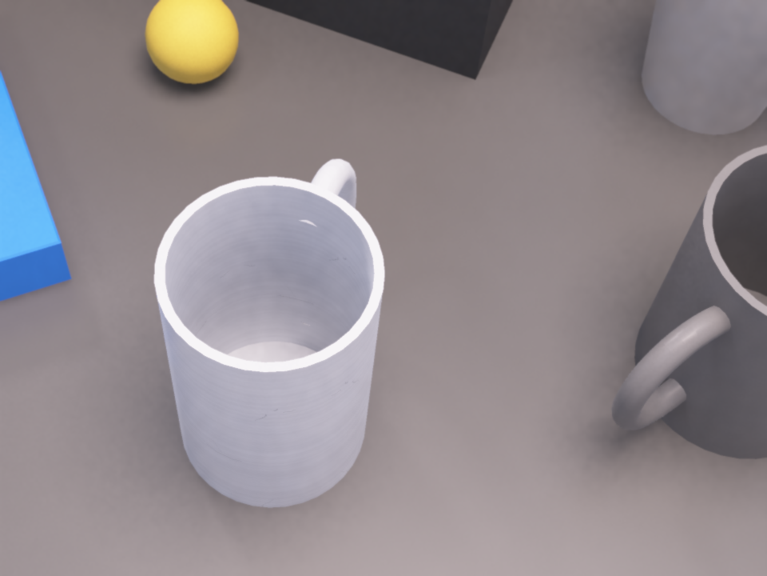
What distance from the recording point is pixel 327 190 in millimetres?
387

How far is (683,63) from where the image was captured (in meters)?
0.52

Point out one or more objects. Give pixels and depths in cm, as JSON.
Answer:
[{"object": "ball", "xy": [192, 38], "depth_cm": 51.1}]

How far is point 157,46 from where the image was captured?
1.693ft

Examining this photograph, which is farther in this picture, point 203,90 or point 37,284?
point 203,90

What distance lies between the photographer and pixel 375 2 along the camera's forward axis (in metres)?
0.54

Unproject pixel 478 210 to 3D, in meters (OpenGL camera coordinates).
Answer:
(0.040, 0.032, -0.517)

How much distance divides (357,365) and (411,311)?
0.11 m

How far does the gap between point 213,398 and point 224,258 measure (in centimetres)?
5.8

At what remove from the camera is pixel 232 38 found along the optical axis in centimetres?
52.3

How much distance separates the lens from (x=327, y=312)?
443 millimetres

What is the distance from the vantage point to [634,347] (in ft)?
1.60

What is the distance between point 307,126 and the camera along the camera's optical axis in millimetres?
535

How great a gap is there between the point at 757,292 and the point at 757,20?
10.8cm

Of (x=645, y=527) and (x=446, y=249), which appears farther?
(x=446, y=249)

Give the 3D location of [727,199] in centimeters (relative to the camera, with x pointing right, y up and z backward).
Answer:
(12.3, 3.2, -44.0)

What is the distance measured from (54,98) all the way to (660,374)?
0.29 meters

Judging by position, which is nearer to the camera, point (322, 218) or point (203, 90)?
point (322, 218)
